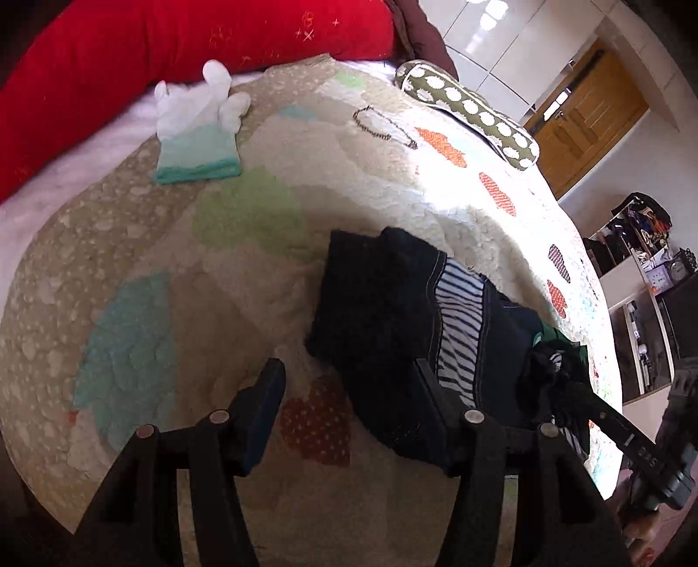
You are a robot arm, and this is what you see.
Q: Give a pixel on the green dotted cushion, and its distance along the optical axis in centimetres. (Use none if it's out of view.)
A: (471, 109), 47 cm
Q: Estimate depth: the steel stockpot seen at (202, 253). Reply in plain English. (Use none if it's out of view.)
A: none
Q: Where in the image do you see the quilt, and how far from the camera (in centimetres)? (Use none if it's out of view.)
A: (244, 226), 16 cm
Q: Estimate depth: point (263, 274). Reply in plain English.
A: The camera is separated from point (263, 274) by 15 cm.
